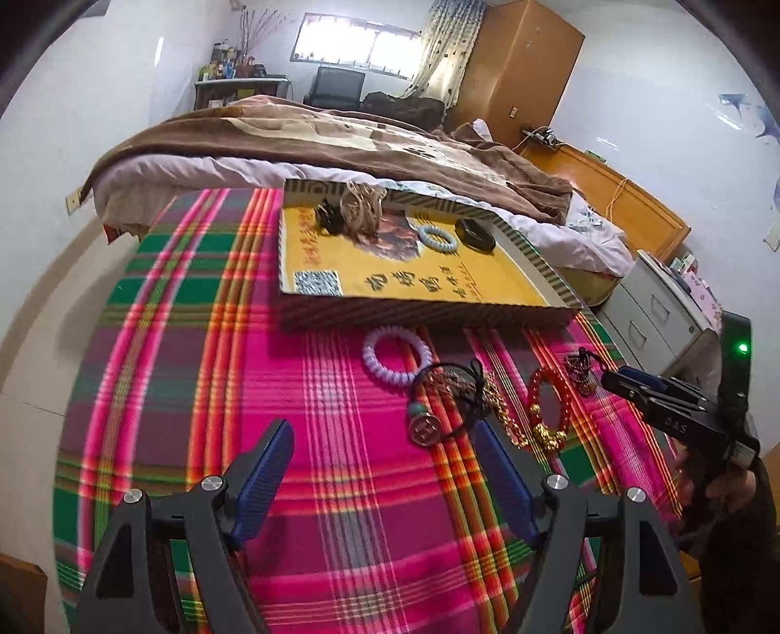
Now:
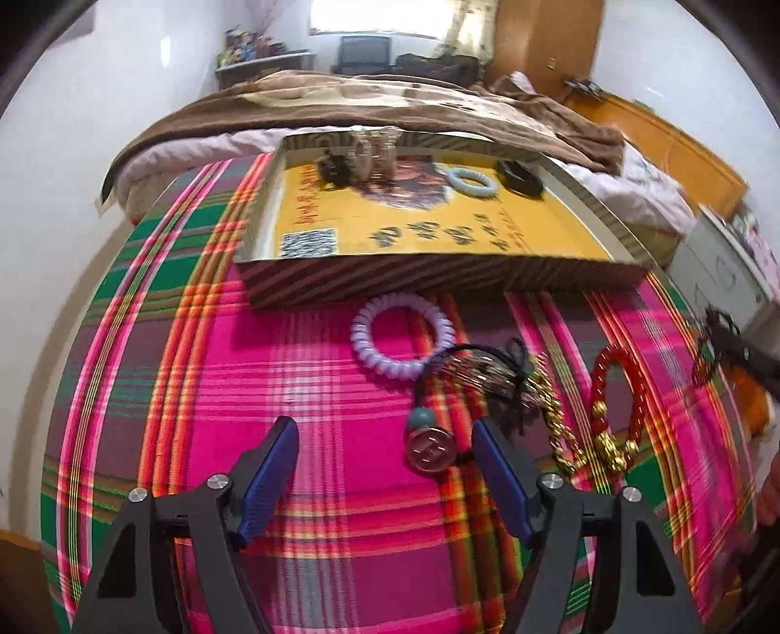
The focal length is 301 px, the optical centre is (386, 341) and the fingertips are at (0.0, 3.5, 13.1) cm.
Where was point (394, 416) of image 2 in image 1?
[396, 410]
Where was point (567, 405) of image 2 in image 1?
[511, 405]
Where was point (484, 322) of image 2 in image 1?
[450, 348]
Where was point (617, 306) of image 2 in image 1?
[548, 339]
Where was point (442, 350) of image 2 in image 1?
[425, 367]
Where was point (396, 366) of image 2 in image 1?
[397, 376]
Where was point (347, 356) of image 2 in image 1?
[359, 368]
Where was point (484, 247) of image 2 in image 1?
[449, 295]
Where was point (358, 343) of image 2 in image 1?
[368, 359]
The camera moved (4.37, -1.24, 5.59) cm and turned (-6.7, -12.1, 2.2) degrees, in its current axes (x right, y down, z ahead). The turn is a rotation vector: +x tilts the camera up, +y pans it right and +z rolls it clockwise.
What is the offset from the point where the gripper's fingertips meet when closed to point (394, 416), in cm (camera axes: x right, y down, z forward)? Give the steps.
In image 1: (396, 410)
Lens distortion: small
Corrected for the turn = (396, 410) rotated by (6.7, 12.1, -2.2) degrees = (462, 373)
Disparity in x = 462 - 394 = 68 px
Pixels from centre = 462 - 386 = 76 px
Depth = (focal length × move right - pixels from centre × move ahead) / disparity = (301 × 4.37 - 76 × 5.59) / 68 = (1315.37 - 424.84) / 68 = 890.53 / 68 = 13.1 cm
Right of the camera = (x - centre x) × depth / focal length = (394 - 386) × 13.1 / 301 = 0.3 cm
Down from the camera = (y - centre y) × depth / focal length = (416 - 341) × 13.1 / 301 = 3.3 cm
From the fingertips = (right, down, depth) - fingertips = (0.3, 3.3, 13.1) - (0.0, 3.5, 13.1) = (0.3, -0.2, 0.0) cm
Between the fingers? yes
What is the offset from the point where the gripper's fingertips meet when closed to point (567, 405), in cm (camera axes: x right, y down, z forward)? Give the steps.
In image 1: (511, 405)
Lens distortion: large, but it has little effect on this depth
Corrected for the turn = (511, 405) rotated by (6.7, 12.1, -2.2) degrees = (593, 368)
Disparity in y = 368 - 405 = -37 px
Pixels from centre = 368 - 341 = 27 px
Depth = (focal length × move down - pixels from centre × move ahead) / disparity = (301 × (-1.24) - 27 × 5.59) / (-37) = (-373.24 - 150.93) / (-37) = -524.17 / (-37) = 14.2 cm
Right of the camera ≈ 10.0 cm
Down from the camera ≈ 3.5 cm
From the fingertips = (right, down, depth) - fingertips = (10.0, 3.5, 14.2) - (0.0, 3.5, 13.1) = (10.0, 0.0, 1.1) cm
Between the fingers? no
